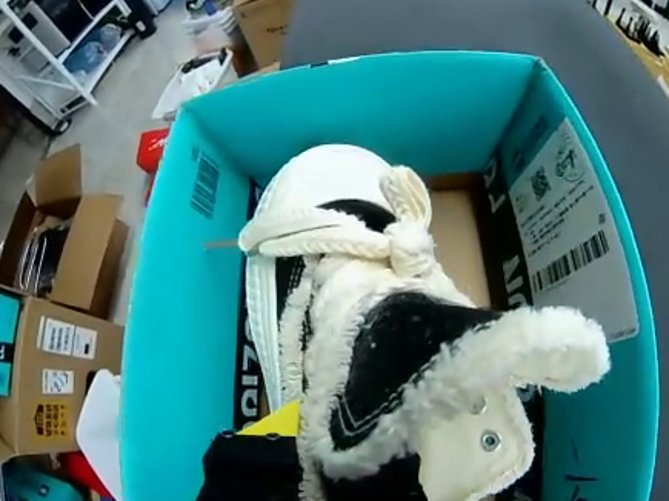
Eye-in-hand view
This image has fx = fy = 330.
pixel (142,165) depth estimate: 48.1 inches
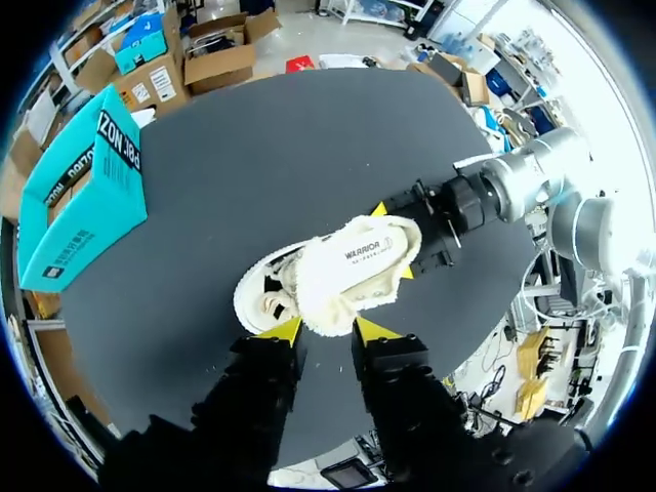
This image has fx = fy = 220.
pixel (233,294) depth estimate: 10.5 inches
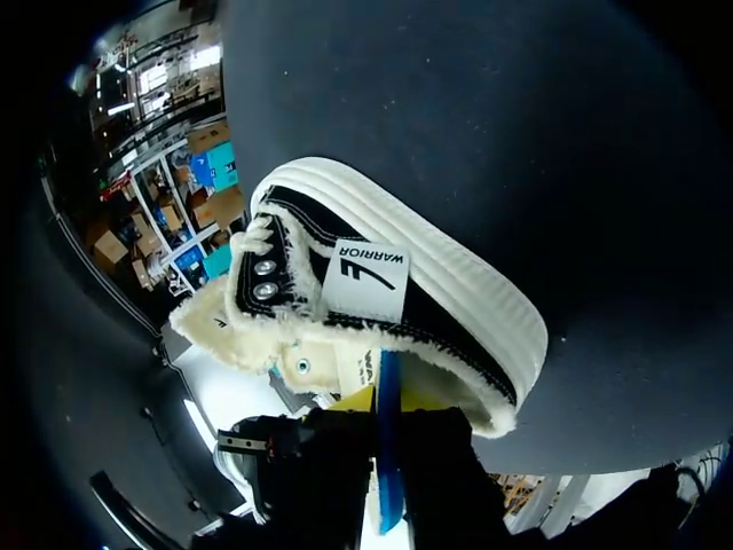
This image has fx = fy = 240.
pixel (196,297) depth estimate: 3.8 inches
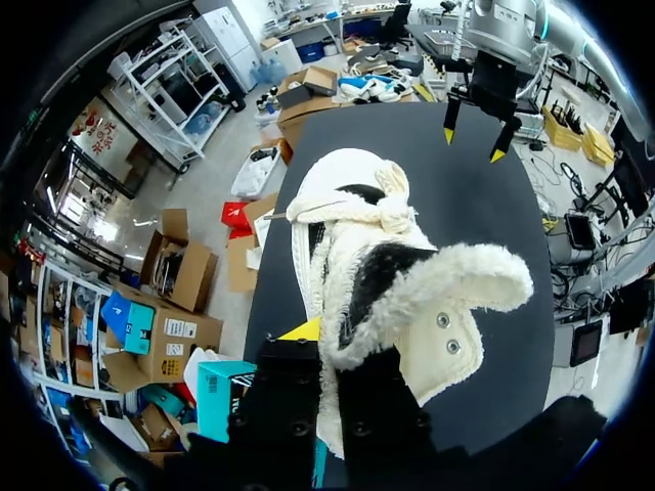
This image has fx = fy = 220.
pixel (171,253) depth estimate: 55.5 inches
